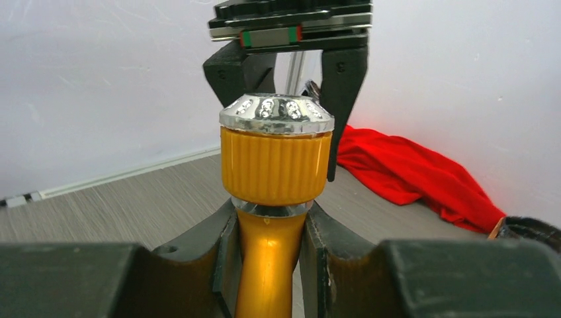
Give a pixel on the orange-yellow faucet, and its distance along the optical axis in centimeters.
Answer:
(271, 251), 9.8 centimeters

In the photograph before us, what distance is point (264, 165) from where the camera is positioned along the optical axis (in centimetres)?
8.7

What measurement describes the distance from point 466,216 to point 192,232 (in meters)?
0.602

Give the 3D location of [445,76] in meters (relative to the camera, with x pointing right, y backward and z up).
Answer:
(0.343, -0.577, 0.175)

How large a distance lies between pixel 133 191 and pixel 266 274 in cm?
45.9

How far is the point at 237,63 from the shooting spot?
5.79 inches

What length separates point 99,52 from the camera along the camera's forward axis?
0.478 metres

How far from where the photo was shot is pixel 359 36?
0.411 feet

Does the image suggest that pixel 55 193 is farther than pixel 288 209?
Yes

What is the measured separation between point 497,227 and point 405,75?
0.349 m

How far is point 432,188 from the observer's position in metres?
0.565

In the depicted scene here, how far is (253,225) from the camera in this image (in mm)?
100

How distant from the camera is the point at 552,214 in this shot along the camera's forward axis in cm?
51.3

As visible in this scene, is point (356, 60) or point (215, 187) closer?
point (356, 60)

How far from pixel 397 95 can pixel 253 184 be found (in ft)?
2.130

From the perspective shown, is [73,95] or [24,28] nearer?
[24,28]

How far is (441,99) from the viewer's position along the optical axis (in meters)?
0.591

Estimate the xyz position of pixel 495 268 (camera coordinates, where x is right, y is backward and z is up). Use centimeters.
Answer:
(2.4, -3.2, -1.2)
